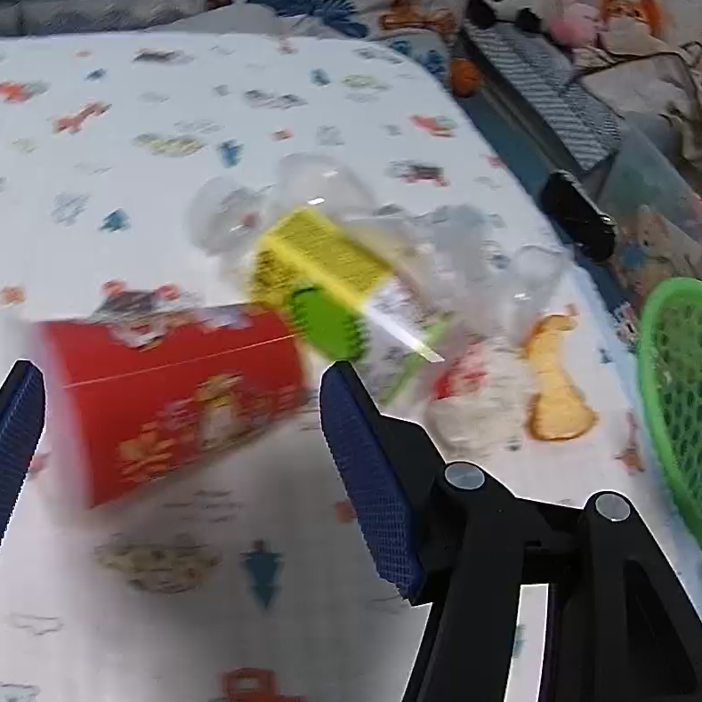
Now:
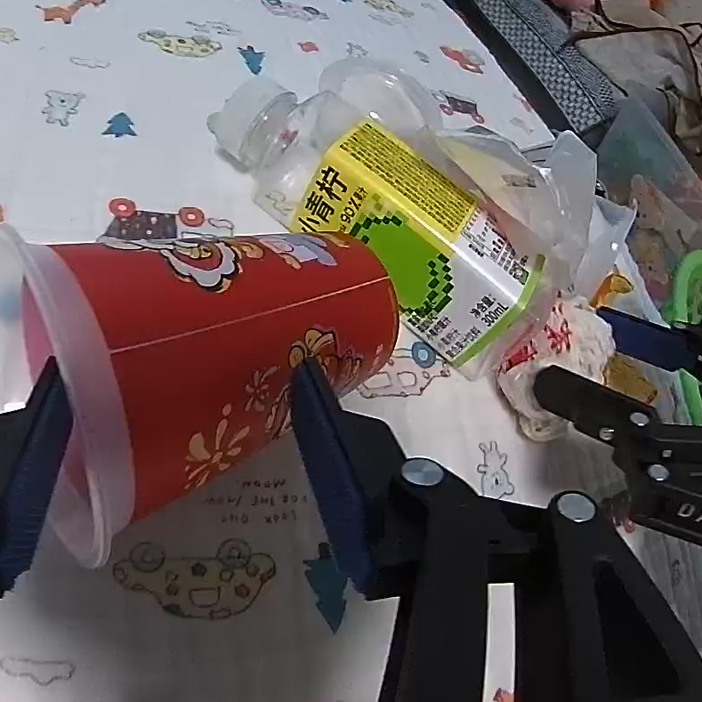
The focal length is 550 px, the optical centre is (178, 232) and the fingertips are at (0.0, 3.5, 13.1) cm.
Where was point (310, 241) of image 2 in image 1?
[232, 311]
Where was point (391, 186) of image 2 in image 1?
[315, 261]
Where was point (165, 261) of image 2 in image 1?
[109, 329]
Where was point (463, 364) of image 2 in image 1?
[392, 400]
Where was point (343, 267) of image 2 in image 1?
[254, 329]
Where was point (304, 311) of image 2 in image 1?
[213, 362]
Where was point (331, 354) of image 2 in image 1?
[241, 391]
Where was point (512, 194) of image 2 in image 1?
[410, 261]
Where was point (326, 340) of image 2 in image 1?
[233, 381]
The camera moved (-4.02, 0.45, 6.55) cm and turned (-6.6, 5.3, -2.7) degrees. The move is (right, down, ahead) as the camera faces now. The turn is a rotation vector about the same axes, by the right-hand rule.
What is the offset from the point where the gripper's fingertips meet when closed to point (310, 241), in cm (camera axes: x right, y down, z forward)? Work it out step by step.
In image 1: (232, 311)
Lens distortion: small
Corrected for the turn = (232, 311) rotated by (6.6, -5.3, 2.7) degrees = (178, 248)
Shift in x = 178 - 310 = -132 px
Pixels from centre = 178 - 178 = 0 px
Depth = (focal length * move right - pixels from centre * move ahead) / shift = (550 * (-4.02) - 0 * 6.55) / (-132) = (-2211 - 0) / (-132) = -2211 / (-132) = 16.8 cm
Right of the camera = (x - centre x) * depth / focal length = (310 - 178) * 16.8 / 550 = 4.0 cm
Down from the camera = (y - centre y) * depth / focal length = (241 - 232) * 16.8 / 550 = 0.3 cm
Offset = (right, down, depth) - fingertips = (4.0, 0.3, 16.8) - (0.0, 3.5, 13.1) = (4.0, -3.2, 3.7) cm
Would closing now pinch that exact spot? no
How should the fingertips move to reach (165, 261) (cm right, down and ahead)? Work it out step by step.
In image 1: (109, 329)
Lens distortion: small
Corrected for the turn = (109, 329) rotated by (6.6, -5.3, 2.7) degrees = (55, 261)
Shift in x = 55 - 165 = -110 px
Pixels from centre = 55 - 178 = -123 px
Depth = (focal length * move right - pixels from centre * move ahead) / shift = (550 * (-4.02) - (-123) * 6.55) / (-110) = (-2211 - (-805.65)) / (-110) = -1405.35 / (-110) = 12.8 cm
Right of the camera = (x - centre x) * depth / focal length = (165 - 178) * 12.8 / 550 = -0.3 cm
Down from the camera = (y - centre y) * depth / focal length = (261 - 232) * 12.8 / 550 = 0.7 cm
Offset = (right, down, depth) - fingertips = (-0.3, 0.7, 12.8) - (0.0, 3.5, 13.1) = (-0.3, -2.8, -0.3) cm
Would closing now pinch that exact spot? no
